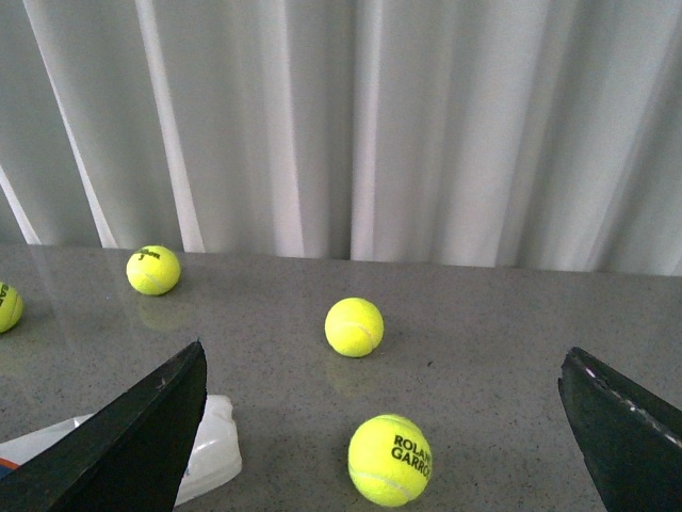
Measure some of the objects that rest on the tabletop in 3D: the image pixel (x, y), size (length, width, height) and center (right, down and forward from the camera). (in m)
yellow tennis ball: [390, 463]; [0.061, 0.058, 0.061]; [0.039, 0.174, 0.337] m

